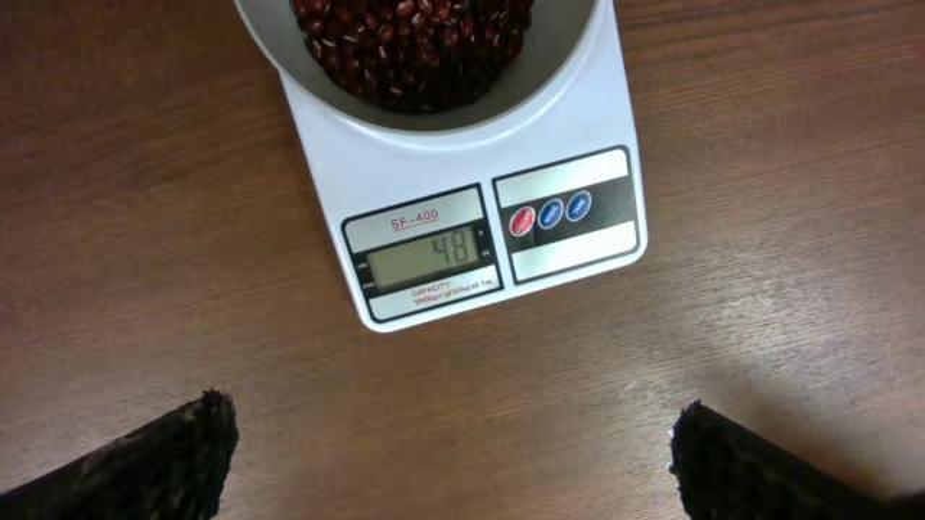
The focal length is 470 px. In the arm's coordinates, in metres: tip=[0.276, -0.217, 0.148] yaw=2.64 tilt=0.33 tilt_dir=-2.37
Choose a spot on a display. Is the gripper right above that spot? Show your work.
Display: at (444, 253)
Spot straight below the gripper: (433, 288)
Error right in the image ≈ 0.005 m
Error up in the image ≈ 0.018 m
Image right, in the arm's axes = (cos(yaw), sin(yaw)) = (cos(2.64), sin(2.64)) = (-0.877, 0.481)
Image up, in the arm's axes = (-sin(yaw), cos(yaw)) = (-0.481, -0.877)
Move = error right × image right + error up × image up = 0.005 × (-0.877, 0.481) + 0.018 × (-0.481, -0.877) = (-0.013, -0.013) m
Target = tip + move = (0.276, -0.217) + (-0.013, -0.013) = (0.263, -0.230) m
Length of the move = √((-0.013)² + (-0.013)²) = 0.018 m
Lined up (within 0.02 m)? 0.018 < 0.02, so yes
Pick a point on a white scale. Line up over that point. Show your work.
White scale: at (493, 218)
Spot straight below the gripper: (433, 288)
Error right in the image ≈ 0.029 m
Error up in the image ≈ 0.035 m
Image right, in the arm's axes = (cos(yaw), sin(yaw)) = (cos(2.64), sin(2.64)) = (-0.877, 0.481)
Image up, in the arm's axes = (-sin(yaw), cos(yaw)) = (-0.481, -0.877)
Move = error right × image right + error up × image up = 0.029 × (-0.877, 0.481) + 0.035 × (-0.481, -0.877) = (-0.042, -0.017) m
Target = tip + move = (0.276, -0.217) + (-0.042, -0.017) = (0.234, -0.234) m
Length of the move = √((-0.042)² + (-0.017)²) = 0.045 m
Lined up to begin with (within 0.02 m)? 0.045 ≥ 0.02, so no
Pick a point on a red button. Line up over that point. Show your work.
Red button: at (525, 217)
Spot straight below the gripper: (433, 288)
Error right in the image ≈ 0.044 m
Error up in the image ≈ 0.036 m
Image right, in the arm's axes = (cos(yaw), sin(yaw)) = (cos(2.64), sin(2.64)) = (-0.877, 0.481)
Image up, in the arm's axes = (-sin(yaw), cos(yaw)) = (-0.481, -0.877)
Move = error right × image right + error up × image up = 0.044 × (-0.877, 0.481) + 0.036 × (-0.481, -0.877) = (-0.056, -0.010) m
Target = tip + move = (0.276, -0.217) + (-0.056, -0.010) = (0.220, -0.227) m
Length of the move = √((-0.056)² + (-0.010)²) = 0.057 m
Lined up to begin with (within 0.02 m)? 0.057 ≥ 0.02, so no
